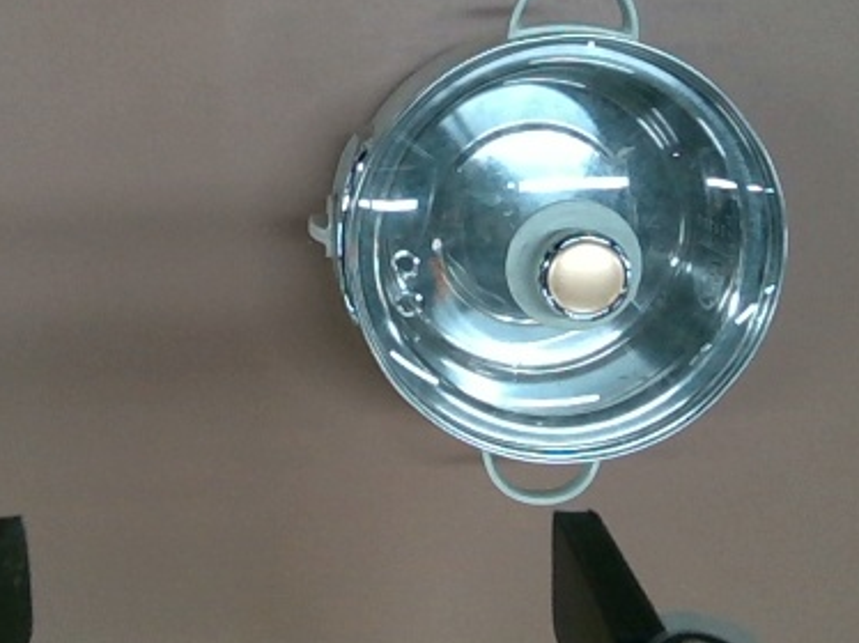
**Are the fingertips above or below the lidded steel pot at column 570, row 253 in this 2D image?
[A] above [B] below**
[B]

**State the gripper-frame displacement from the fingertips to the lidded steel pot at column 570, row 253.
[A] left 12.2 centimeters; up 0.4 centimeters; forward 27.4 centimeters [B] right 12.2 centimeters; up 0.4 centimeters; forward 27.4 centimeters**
[B]

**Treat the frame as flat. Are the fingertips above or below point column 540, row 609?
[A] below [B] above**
[B]

